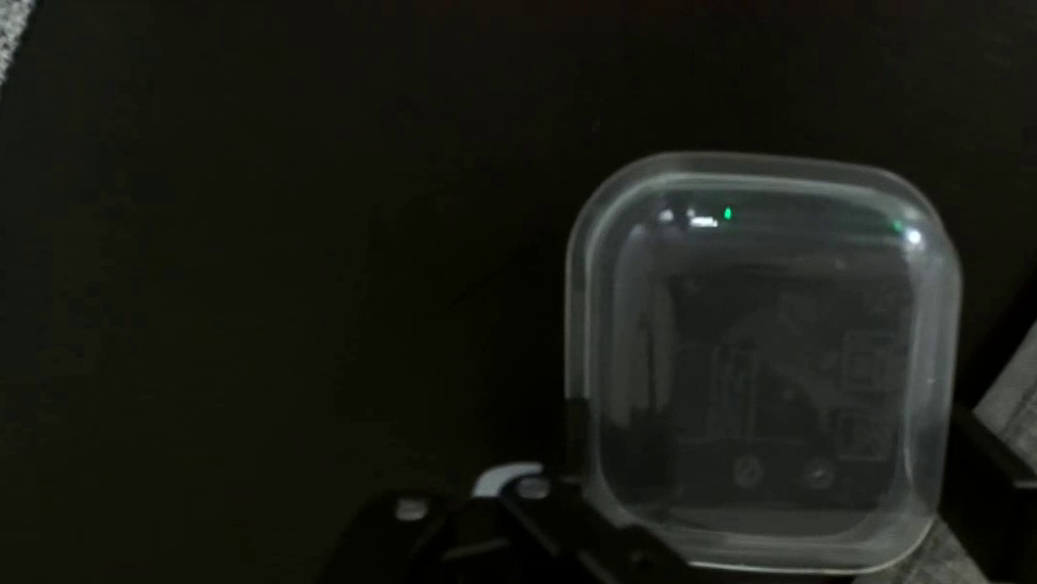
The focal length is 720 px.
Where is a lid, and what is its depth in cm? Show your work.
Position in the image: (765, 265)
Opposite edges: (742, 569), (773, 158)
Size in pixels = sqrt((773 - 742)^2 + (569 - 158)^2) = 412 px
True size: about 8.9 cm
Depth = focal length * true size / size in pixels = 720 * 8.9 / 412 = 15.6 cm
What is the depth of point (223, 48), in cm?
16.3
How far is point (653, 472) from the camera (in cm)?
15.6
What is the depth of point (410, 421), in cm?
17.4
